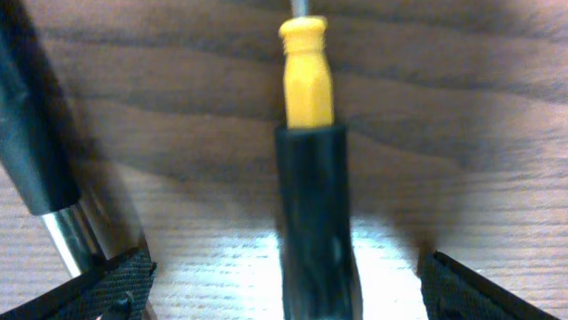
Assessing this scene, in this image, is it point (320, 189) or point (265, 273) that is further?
point (265, 273)

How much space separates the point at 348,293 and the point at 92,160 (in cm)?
8.3

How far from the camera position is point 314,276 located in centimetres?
7.7

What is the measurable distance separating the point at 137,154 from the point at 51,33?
1.50 inches

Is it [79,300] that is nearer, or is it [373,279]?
[79,300]

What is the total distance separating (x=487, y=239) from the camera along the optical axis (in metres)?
0.095

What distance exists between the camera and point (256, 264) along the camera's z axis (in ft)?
0.324

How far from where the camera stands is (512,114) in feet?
0.276

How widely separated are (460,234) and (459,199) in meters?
0.012

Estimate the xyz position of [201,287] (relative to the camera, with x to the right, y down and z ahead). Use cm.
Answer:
(-2.8, 4.3, 10.1)

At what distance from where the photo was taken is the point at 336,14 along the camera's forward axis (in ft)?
0.253

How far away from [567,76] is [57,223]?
0.146 m

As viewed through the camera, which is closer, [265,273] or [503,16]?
[503,16]

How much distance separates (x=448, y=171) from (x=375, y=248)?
33 mm

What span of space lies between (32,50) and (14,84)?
0.040ft

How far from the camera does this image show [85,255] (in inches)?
3.44

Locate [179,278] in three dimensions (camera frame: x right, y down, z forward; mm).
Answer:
(-35, 40, 101)

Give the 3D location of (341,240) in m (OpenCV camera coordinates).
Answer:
(0.015, 0.021, 0.076)

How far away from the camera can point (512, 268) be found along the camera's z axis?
0.098m

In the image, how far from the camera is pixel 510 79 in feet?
0.267

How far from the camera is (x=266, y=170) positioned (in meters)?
0.090
